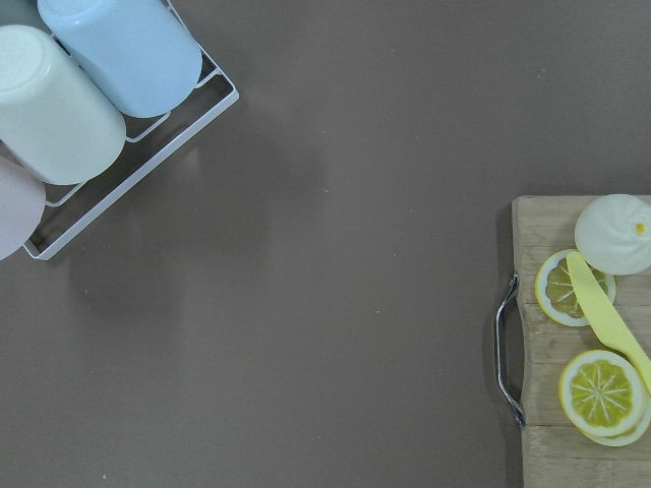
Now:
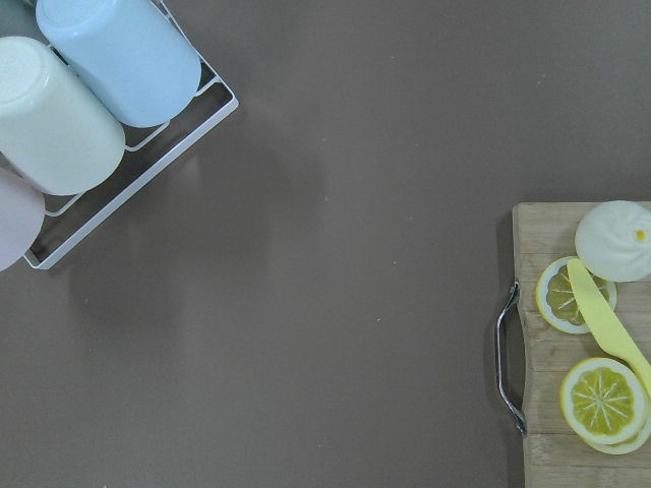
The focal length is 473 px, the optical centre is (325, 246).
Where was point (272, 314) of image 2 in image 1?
[271, 306]
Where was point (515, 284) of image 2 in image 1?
[514, 276]
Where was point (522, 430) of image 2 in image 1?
[520, 422]
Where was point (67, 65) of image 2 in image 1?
[69, 55]
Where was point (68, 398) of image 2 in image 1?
[68, 389]
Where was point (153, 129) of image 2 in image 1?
[153, 120]
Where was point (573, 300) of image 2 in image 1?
[572, 293]
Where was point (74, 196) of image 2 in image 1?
[75, 186]
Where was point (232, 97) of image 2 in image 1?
[233, 89]
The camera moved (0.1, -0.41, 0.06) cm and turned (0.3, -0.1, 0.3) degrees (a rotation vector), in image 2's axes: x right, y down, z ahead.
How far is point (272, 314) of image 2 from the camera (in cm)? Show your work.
Same point in image 1: (271, 306)
Lens distortion: small
Without the rotation = (271, 306) rotated by (-0.3, 0.1, -0.3) degrees = (272, 309)
Shift in y = 309 − 314 = -5 px, too small to triangulate
Depth by eye ≈ 39.0 cm
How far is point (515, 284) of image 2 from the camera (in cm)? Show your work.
Same point in image 1: (514, 276)
Lens distortion: small
Without the rotation = (514, 276) rotated by (-0.3, 0.1, -0.3) degrees = (515, 278)
Shift in y = 278 − 284 = -6 px, too small to triangulate
Depth by eye ≈ 36.8 cm
